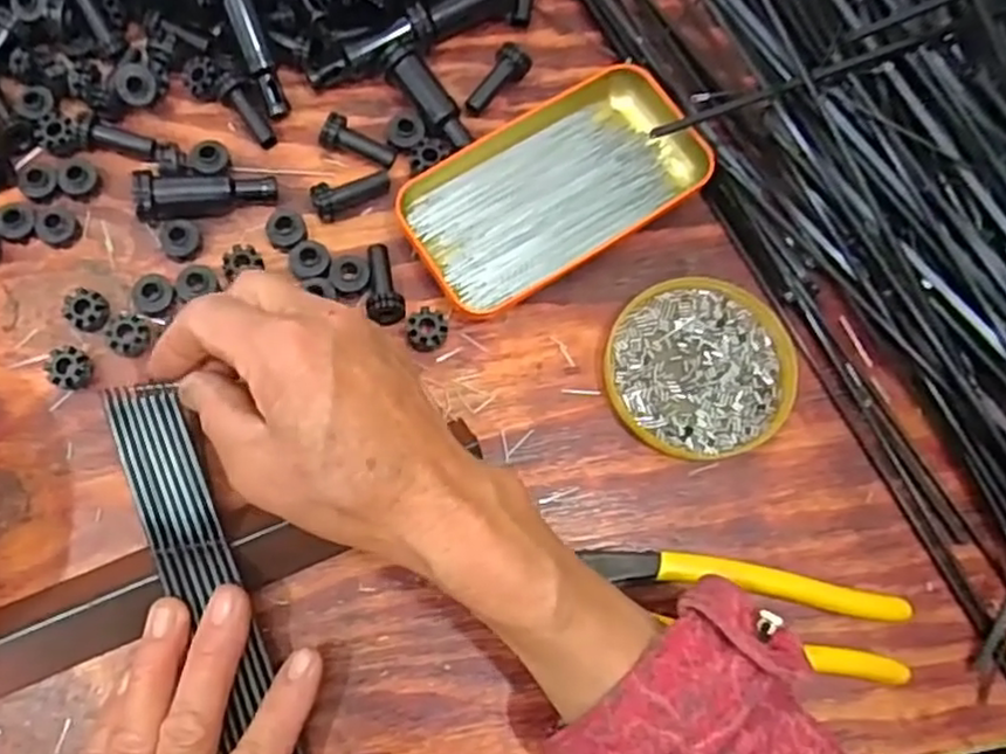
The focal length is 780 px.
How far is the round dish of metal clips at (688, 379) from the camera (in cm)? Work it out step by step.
Edge pixels: (602, 368), (797, 368)
Physical size ≈ 9.0 cm
Apparent size = 797 - 602 = 195 px
Depth = focal length · physical size / apparent size = 780 · 9.0 / 195 = 36.0 cm
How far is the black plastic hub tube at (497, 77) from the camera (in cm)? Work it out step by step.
Edge pixels: (522, 48), (471, 115)
Physical size ≈ 4.3 cm
Apparent size = √((522 - 471)² + (115 - 48)²) = 84 px
Depth = focal length · physical size / apparent size = 780 · 4.3 / 84 = 39.9 cm
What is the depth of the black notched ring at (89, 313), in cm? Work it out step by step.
Edge pixels: (61, 309), (110, 309)
Physical size ≈ 2.3 cm
Apparent size = 110 - 61 = 49 px
Depth = focal length · physical size / apparent size = 780 · 2.3 / 49 = 36.6 cm
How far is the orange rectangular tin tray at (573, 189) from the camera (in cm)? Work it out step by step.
Edge pixels: (424, 264), (682, 113)
Physical size ≈ 14.5 cm
Apparent size = √((682 - 424)² + (264 - 113)²) = 299 px
Depth = focal length · physical size / apparent size = 780 · 14.5 / 299 = 37.8 cm
